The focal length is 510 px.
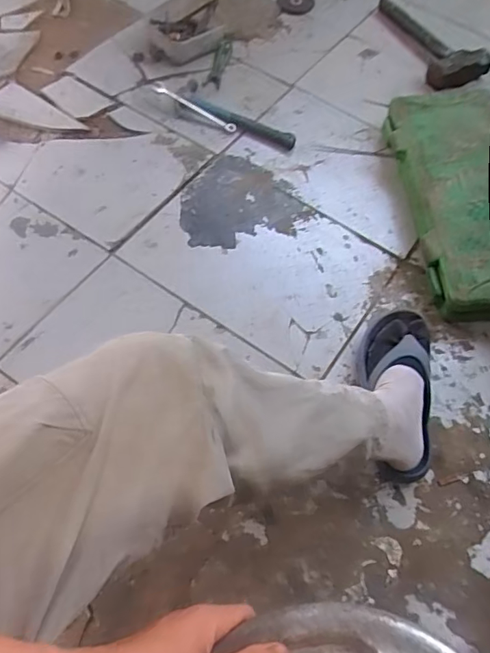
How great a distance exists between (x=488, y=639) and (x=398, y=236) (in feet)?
1.990

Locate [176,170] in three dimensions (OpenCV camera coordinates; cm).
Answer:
(-12.5, -28.5, 94.0)

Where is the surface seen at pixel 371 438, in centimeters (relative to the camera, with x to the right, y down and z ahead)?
(14.4, 12.8, 57.5)

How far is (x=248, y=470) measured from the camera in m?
0.448

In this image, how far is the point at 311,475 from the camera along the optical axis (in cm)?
50.6

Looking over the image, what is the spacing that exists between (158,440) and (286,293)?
50.5 cm

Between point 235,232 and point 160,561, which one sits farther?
point 235,232

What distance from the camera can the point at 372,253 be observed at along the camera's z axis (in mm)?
879

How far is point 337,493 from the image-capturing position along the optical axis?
68.1 centimetres

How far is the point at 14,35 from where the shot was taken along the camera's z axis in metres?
1.109

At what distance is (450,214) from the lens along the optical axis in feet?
2.734

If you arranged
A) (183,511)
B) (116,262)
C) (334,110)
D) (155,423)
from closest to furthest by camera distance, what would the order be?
(155,423) → (183,511) → (116,262) → (334,110)

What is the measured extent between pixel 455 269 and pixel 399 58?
1.854ft

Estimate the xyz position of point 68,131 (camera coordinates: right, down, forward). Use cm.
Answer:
(-34.1, -37.4, 98.7)

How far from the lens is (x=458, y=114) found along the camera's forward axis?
0.920 m

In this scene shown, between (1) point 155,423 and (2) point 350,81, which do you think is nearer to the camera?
(1) point 155,423

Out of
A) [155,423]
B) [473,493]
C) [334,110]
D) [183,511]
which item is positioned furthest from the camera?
[334,110]

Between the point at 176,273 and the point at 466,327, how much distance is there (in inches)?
18.88

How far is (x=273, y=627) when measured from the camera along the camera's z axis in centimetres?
35.5

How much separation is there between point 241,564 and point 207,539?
0.177 ft

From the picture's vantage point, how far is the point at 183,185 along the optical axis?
3.024 feet

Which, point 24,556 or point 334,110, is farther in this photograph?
point 334,110

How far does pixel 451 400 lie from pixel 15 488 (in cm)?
63.5
